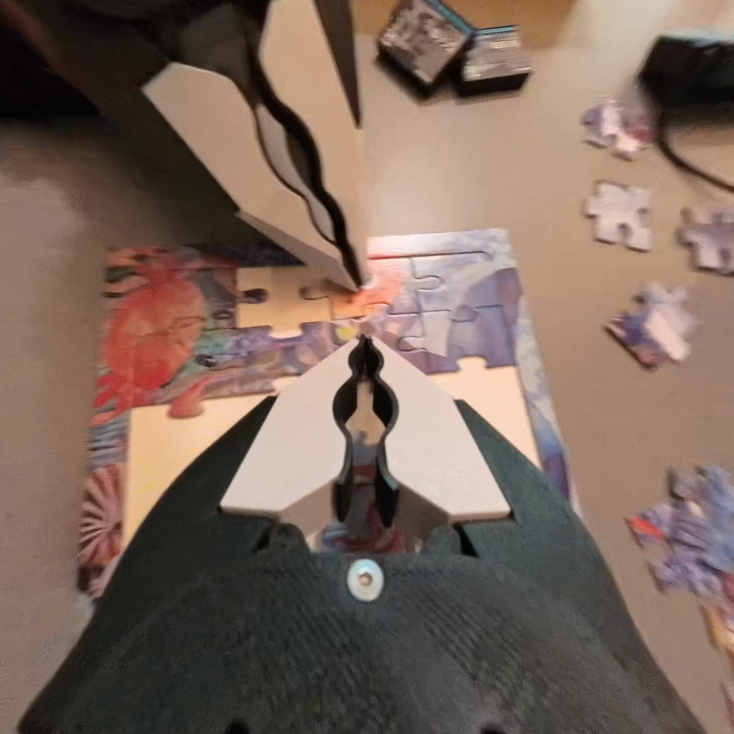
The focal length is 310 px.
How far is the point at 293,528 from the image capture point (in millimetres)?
60

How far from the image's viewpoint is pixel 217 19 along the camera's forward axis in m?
0.106

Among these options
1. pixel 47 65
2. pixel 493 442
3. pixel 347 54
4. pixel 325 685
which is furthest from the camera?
pixel 47 65

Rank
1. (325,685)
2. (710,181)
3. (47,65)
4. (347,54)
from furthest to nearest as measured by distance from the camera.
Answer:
(710,181) → (47,65) → (347,54) → (325,685)

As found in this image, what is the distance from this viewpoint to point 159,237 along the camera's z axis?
167 mm

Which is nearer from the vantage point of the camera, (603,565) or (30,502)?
(603,565)

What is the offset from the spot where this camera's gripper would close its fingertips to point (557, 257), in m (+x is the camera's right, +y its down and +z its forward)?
(0.115, -0.052, 0.034)

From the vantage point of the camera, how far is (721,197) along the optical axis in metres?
0.209

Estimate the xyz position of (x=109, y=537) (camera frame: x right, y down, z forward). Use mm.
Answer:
(-108, 71, 129)

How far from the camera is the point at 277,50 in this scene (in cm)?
10.9

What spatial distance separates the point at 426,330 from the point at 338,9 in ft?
0.425

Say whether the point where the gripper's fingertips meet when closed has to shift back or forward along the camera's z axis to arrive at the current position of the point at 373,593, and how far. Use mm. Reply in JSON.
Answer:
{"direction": "back", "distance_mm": 101}

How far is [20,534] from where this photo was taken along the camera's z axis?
0.414 feet

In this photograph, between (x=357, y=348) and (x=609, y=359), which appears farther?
(x=609, y=359)

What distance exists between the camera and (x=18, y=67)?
15.5cm

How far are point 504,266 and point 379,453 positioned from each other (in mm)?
153

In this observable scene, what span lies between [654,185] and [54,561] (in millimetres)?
387

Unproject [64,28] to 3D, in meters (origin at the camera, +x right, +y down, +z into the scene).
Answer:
(-0.088, -0.099, 0.090)

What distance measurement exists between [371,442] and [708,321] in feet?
0.706

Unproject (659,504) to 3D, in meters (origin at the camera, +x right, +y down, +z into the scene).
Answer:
(0.147, 0.069, 0.155)

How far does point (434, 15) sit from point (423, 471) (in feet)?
0.931

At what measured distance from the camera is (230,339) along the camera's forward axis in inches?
6.13

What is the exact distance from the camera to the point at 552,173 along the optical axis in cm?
20.3

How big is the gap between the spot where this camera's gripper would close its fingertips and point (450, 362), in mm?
47

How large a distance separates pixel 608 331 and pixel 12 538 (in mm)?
302

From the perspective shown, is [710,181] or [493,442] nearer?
[493,442]

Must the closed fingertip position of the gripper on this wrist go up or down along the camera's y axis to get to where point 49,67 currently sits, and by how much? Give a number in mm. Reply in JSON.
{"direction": "up", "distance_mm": 139}
